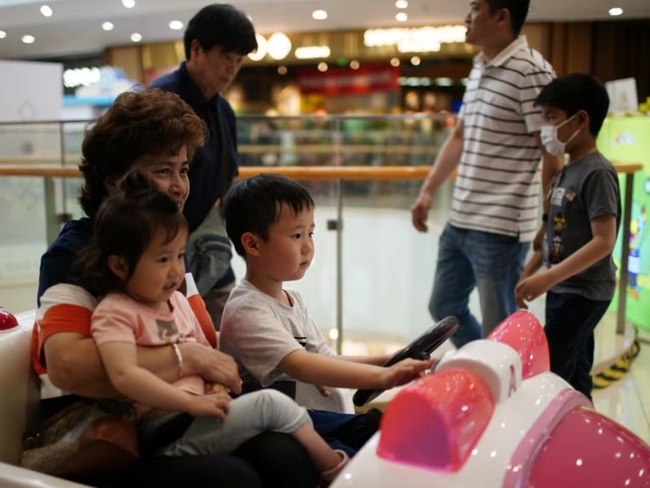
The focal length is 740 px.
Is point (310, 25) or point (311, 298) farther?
point (310, 25)

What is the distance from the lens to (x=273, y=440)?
1.21m

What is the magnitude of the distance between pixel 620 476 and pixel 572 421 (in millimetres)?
125

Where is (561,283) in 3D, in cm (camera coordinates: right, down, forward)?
(74, 12, 232)

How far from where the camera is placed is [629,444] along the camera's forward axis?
4.00 ft

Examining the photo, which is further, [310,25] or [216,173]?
[310,25]

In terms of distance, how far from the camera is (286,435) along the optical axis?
1.23 meters

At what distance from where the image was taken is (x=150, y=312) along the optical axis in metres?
1.27

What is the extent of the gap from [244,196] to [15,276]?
3.79 metres

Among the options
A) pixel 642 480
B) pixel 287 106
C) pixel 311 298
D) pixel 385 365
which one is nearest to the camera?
pixel 642 480

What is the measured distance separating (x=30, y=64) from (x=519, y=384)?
29.0 feet

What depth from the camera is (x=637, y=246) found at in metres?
4.79

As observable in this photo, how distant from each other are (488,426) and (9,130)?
6.42 metres

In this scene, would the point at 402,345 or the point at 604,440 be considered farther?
the point at 402,345

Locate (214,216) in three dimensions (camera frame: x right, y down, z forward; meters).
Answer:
(-0.38, -0.09, 2.50)

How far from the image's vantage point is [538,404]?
1.28 meters

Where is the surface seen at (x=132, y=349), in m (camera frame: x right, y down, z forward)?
(-0.32, 0.17, 1.20)

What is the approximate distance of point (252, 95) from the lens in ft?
46.8

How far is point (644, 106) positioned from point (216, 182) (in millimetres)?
4007

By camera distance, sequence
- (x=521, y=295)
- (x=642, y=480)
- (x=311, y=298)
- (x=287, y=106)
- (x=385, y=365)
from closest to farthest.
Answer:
(x=642, y=480)
(x=385, y=365)
(x=521, y=295)
(x=311, y=298)
(x=287, y=106)

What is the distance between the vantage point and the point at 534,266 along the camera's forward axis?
2.49 m

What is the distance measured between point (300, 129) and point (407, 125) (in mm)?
1042

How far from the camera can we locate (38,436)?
1381 millimetres
